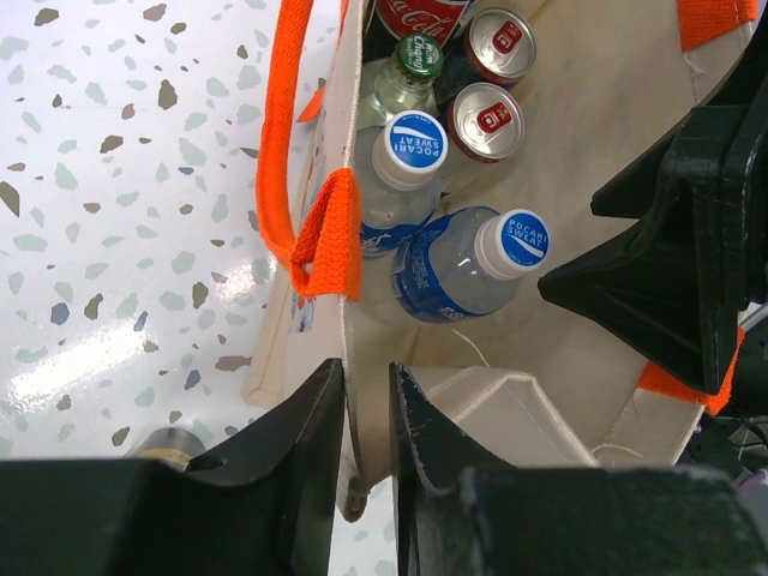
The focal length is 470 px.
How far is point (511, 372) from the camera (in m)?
0.156
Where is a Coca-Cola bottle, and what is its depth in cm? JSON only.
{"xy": [396, 18], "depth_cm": 28.9}
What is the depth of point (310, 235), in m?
0.147
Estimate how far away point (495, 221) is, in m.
0.219
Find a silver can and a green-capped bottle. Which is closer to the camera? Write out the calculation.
Silver can: at (484, 123), depth ≈ 30.3 cm
Green-capped bottle: at (396, 84), depth ≈ 27.0 cm
Compare the depths: 27.0 < 30.3
Answer: green-capped bottle
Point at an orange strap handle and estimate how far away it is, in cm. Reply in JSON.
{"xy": [327, 245], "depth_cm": 13.9}
